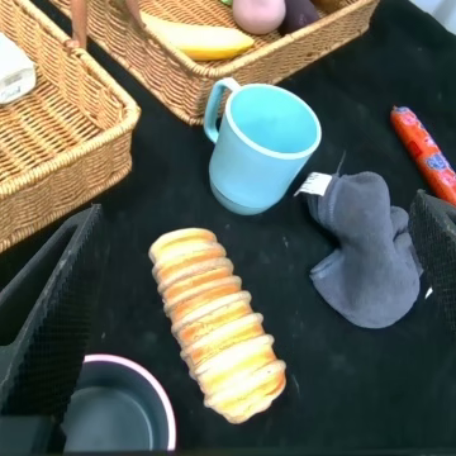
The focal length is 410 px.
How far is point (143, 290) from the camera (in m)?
0.321
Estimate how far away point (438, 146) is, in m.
0.515
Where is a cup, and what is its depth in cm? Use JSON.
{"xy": [253, 156], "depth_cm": 31.1}
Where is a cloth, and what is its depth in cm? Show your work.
Pixel: (366, 276)
Endpoints: (361, 174), (368, 327)
Apparent size = √((368 - 361)² + (327 - 174)²) = 153 px
True size ≈ 14.0 cm
Depth = focal length × true size / apparent size = 410 × 14.0 / 153 = 37.5 cm
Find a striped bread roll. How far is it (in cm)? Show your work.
Pixel: (237, 369)
Endpoints: (172, 232), (257, 412)
Apparent size = √((257 - 172)² + (412 - 232)²) = 199 px
True size ≈ 14.1 cm
Depth = focal length × true size / apparent size = 410 × 14.1 / 199 = 29.1 cm
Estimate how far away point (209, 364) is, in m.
0.272
